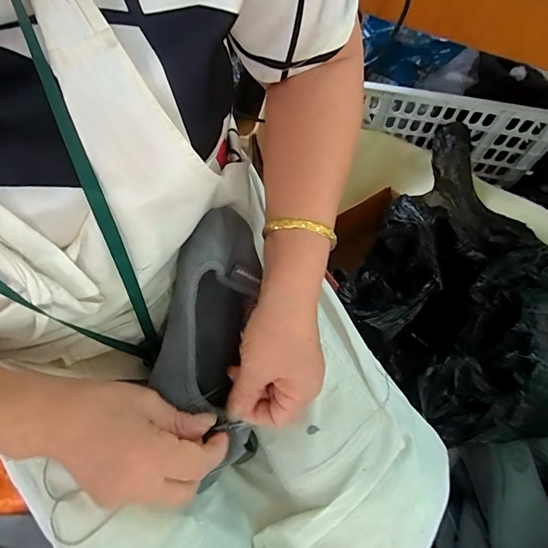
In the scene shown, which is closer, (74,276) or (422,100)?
(74,276)

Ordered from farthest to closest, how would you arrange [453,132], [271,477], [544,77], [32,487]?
[544,77] → [453,132] → [271,477] → [32,487]

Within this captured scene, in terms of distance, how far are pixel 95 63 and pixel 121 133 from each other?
3.3 centimetres

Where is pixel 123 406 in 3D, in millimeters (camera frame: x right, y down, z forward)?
(-104, 92, 279)

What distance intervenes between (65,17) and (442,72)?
80.1cm

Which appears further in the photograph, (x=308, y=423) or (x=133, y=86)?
(x=308, y=423)

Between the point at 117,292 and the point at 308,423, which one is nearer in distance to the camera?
the point at 117,292

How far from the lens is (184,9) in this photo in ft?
0.635

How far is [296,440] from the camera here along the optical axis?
0.345 metres

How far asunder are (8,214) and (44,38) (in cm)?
8.7

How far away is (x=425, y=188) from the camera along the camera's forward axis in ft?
2.474

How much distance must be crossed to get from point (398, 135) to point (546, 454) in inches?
25.06

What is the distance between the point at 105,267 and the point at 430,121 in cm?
74.5

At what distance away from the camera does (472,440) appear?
0.585 metres

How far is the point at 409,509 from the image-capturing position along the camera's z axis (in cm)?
32.6

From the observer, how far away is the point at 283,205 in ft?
1.048

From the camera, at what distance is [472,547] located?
616 millimetres

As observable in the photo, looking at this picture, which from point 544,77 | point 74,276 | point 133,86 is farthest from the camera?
point 544,77

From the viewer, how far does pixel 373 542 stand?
0.318 metres

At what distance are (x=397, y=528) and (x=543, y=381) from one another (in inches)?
14.56

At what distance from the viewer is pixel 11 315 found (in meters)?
0.281

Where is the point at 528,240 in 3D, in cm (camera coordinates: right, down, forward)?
(45.0, -6.0, 71.3)

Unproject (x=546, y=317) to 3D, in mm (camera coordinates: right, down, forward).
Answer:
(446, 71, 662)
